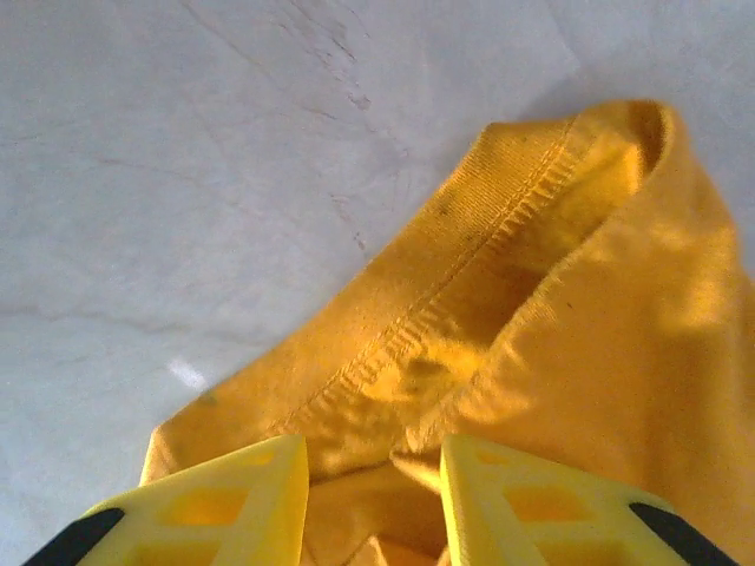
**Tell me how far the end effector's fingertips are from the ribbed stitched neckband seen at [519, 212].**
About 79 mm from the ribbed stitched neckband seen at [519, 212].

